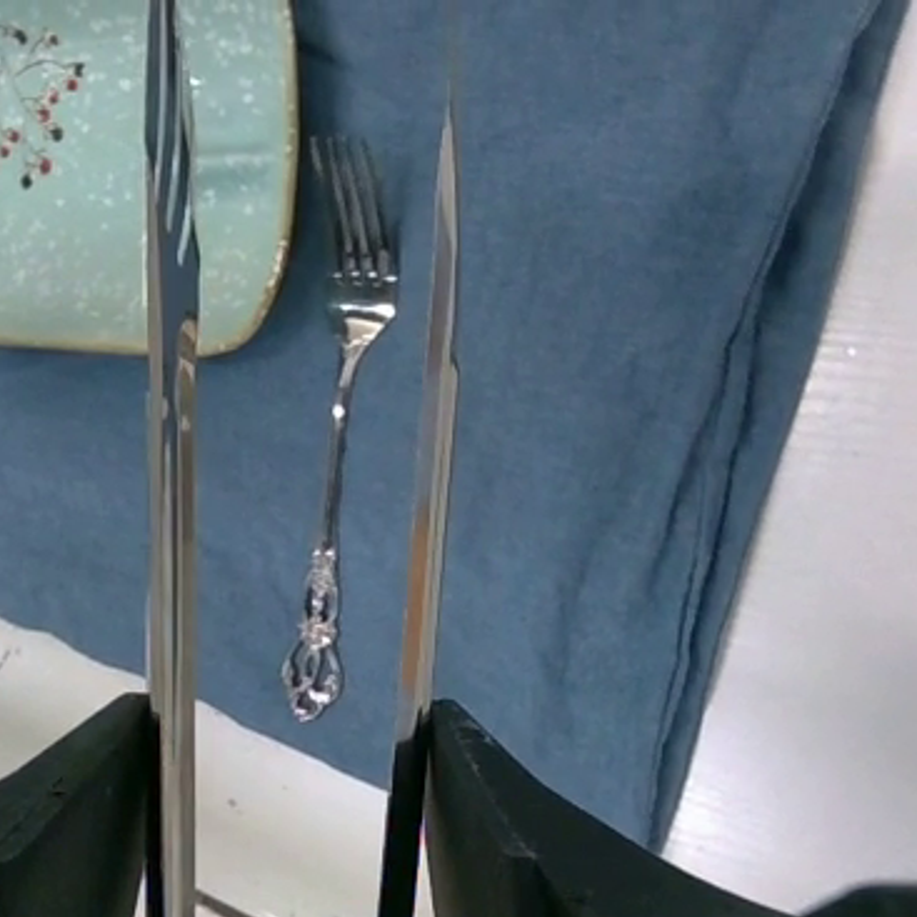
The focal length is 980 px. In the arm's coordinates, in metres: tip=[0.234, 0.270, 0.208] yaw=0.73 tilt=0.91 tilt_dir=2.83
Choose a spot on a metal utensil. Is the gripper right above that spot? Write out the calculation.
Metal utensil: pixel (361, 301)
Going straight down, the gripper lands at: (630, 595)
Gap right in the image ~ -0.095 m
Gap up in the image ~ 0.097 m
Image right, in the arm's axes = (cos(yaw), sin(yaw)) = (cos(0.73), sin(0.73)) = (0.745, 0.667)
Image up, in the arm's axes = (-sin(yaw), cos(yaw)) = (-0.667, 0.745)
Move = gap right * image right + gap up * image up = -0.095 * (0.745, 0.667) + 0.097 * (-0.667, 0.745) = (-0.135, 0.009) m
New position = tip + move = (0.234, 0.270) + (-0.135, 0.009) = (0.099, 0.279) m
Distance to move = sqrt((-0.135)**2 + 0.009**2) = 0.135 m
Lined up (within 0.02 m)? 0.135 >= 0.02, so no
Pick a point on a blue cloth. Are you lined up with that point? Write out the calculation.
Blue cloth: pixel (665, 148)
Going straight down, the gripper lands at: (630, 595)
Gap right in the image ~ 0.007 m
Gap up in the image ~ 0.131 m
Image right, in the arm's axes = (cos(yaw), sin(yaw)) = (cos(0.73), sin(0.73)) = (0.745, 0.667)
Image up, in the arm's axes = (-sin(yaw), cos(yaw)) = (-0.667, 0.745)
Move = gap right * image right + gap up * image up = 0.007 * (0.745, 0.667) + 0.131 * (-0.667, 0.745) = (-0.082, 0.102) m
New position = tip + move = (0.234, 0.270) + (-0.082, 0.102) = (0.152, 0.372) m
Distance to move = sqrt((-0.082)**2 + 0.102**2) = 0.131 m
Lined up (within 0.02 m)? 0.131 >= 0.02, so no
